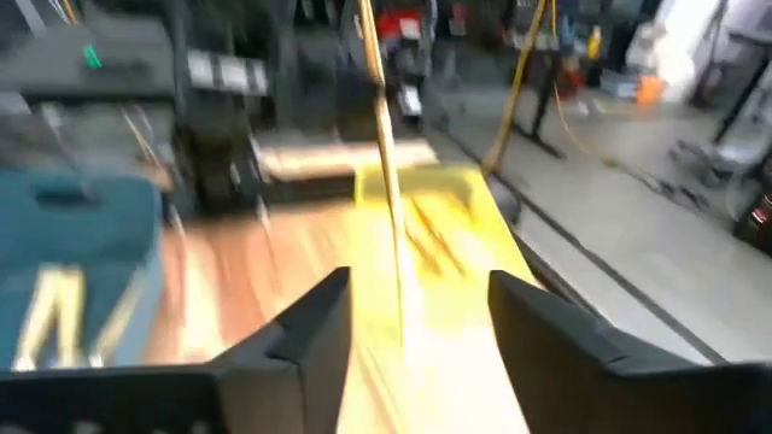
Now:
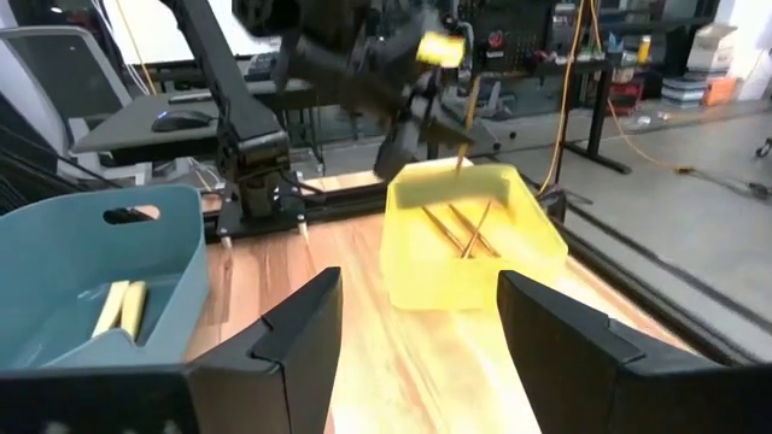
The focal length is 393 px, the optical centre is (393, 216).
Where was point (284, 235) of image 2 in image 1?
[241, 222]
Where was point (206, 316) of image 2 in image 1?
[161, 314]
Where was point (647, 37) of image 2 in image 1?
[597, 31]
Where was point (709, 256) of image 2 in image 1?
[622, 244]
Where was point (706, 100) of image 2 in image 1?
[636, 97]
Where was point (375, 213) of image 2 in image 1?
[336, 201]
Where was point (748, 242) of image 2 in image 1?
[654, 235]
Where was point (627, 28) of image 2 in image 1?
[580, 15]
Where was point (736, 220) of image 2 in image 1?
[647, 213]
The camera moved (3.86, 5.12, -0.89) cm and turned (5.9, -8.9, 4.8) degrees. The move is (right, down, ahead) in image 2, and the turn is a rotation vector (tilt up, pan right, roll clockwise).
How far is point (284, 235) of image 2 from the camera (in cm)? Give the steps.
Match in image 1: (241, 222)
Lens distortion: small
With the camera's turn undone = (241, 222) rotated by (-5.9, 8.9, -4.8) degrees = (309, 271)
Shift in y = 271 - 235 = 36 px
Pixels from centre = 271 - 216 = 55 px
Depth = (focal length * move down - pixels from centre * move ahead) / shift = (393 * 5.12 - 55 * (-0.89)) / 36 = (2012.16 - (-48.95)) / 36 = 2061.11 / 36 = 57.3 cm
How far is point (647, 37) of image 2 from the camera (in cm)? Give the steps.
Match in image 1: (597, 31)
Lens distortion: small
With the camera's turn undone = (597, 31) rotated by (-5.9, 8.9, -4.8) degrees = (654, 44)
Shift in x = 654 - 647 = 7 px, too small to triangulate
Depth by eye ~ 250.7 cm
